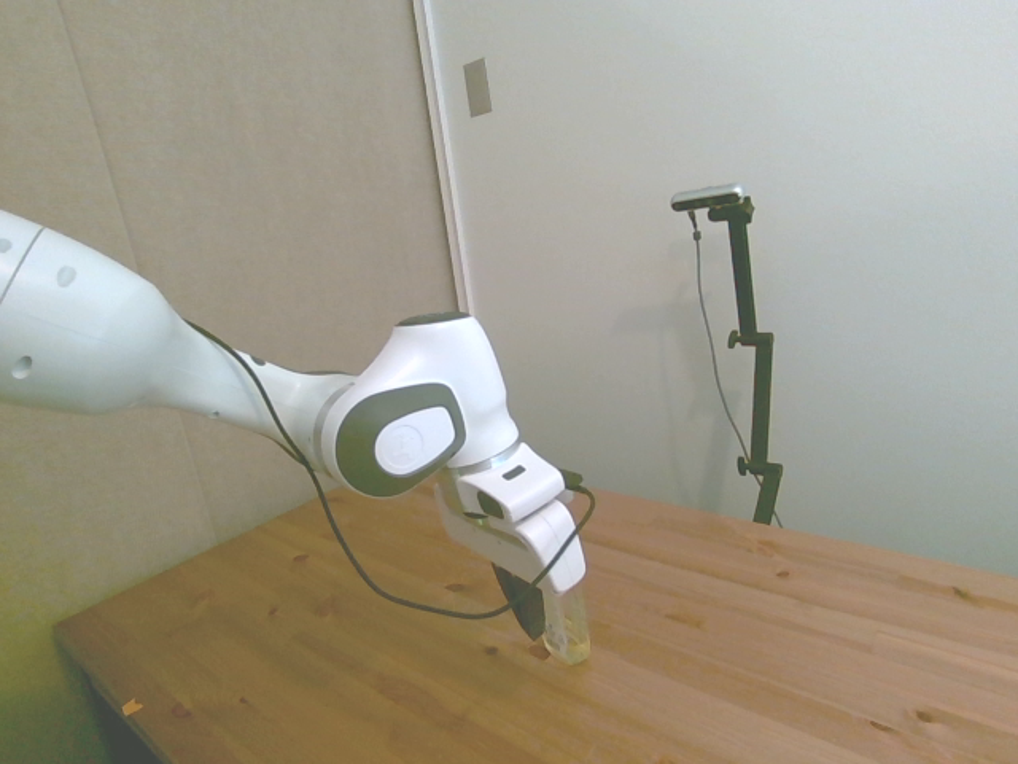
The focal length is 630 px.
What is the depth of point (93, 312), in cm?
36.6
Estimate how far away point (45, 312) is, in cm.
35.0
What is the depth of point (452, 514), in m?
0.664
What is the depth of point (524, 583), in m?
0.614
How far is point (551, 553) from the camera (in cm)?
53.3
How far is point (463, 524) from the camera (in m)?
0.650
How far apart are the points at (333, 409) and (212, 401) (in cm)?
10.3
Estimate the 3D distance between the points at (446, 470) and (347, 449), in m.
0.112
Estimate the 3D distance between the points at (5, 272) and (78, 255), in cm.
3.9
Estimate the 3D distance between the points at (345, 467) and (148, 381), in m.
0.147
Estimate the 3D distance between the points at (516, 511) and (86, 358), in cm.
32.0
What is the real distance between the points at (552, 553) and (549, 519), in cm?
2.8
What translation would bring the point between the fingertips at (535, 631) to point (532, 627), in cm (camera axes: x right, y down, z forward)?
-0.4, -1.1, -2.0
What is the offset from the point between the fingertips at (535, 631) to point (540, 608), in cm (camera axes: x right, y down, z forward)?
0.4, -3.0, -2.0
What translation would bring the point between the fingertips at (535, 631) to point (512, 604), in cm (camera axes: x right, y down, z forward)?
-2.3, -3.2, -1.0
